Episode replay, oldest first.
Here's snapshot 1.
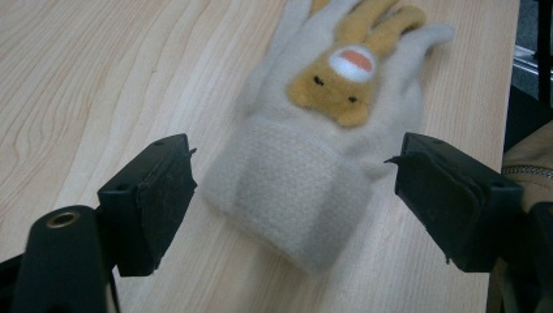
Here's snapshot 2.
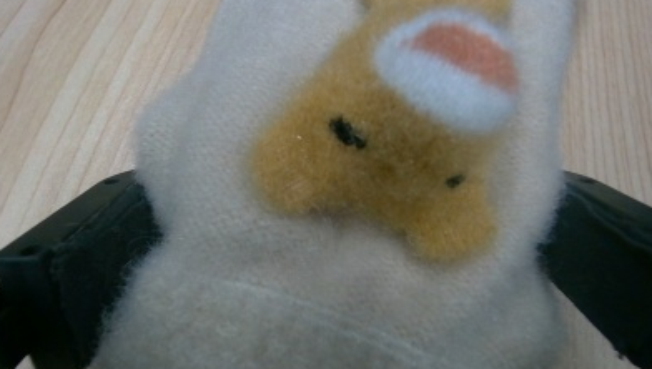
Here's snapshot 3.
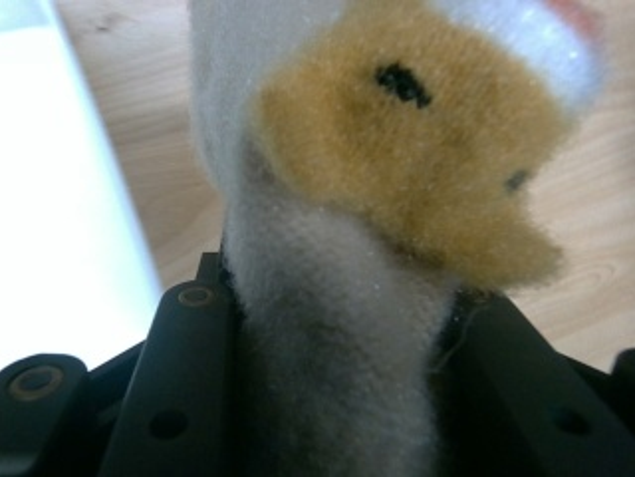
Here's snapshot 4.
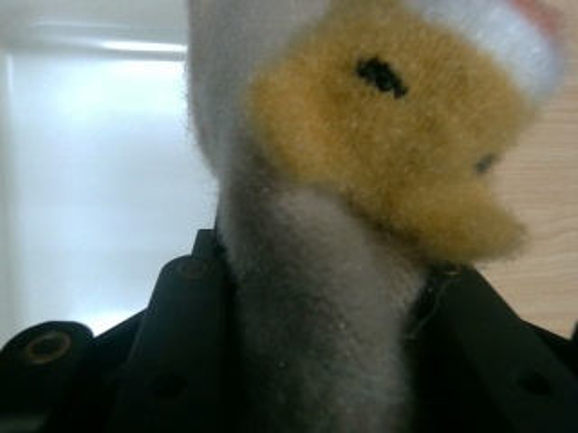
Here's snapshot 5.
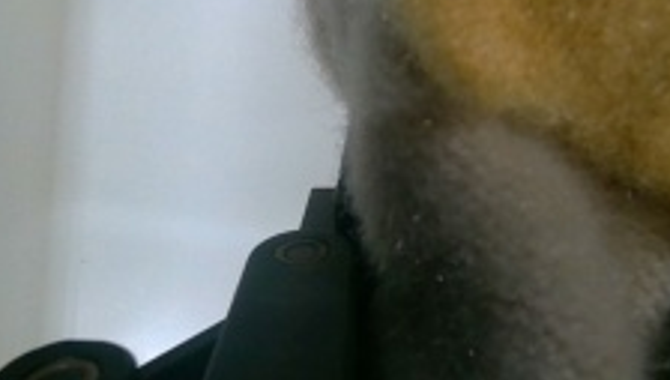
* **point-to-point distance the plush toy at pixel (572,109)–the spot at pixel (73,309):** 18.5 cm.
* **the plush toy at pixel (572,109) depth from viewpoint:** 6.4 cm.
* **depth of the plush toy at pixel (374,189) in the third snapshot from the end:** 6.6 cm.
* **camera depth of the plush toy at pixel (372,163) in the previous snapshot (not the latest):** 6.8 cm.
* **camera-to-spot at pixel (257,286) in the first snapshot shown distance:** 14.5 cm.
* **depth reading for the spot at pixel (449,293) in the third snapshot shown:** 7.1 cm.
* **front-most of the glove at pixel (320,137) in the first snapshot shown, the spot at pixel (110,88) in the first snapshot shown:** The glove at pixel (320,137) in the first snapshot shown.
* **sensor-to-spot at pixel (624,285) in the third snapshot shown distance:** 35.3 cm.
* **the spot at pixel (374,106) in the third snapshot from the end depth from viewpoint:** 6.6 cm.
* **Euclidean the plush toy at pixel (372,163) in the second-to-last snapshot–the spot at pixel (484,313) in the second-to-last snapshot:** 3.2 cm.
